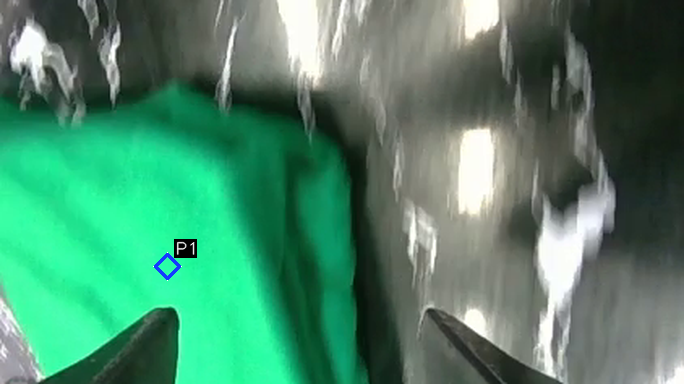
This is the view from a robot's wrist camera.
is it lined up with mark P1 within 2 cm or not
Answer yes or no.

No

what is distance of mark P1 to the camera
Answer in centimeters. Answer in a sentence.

The camera is 19.6 cm from mark P1.

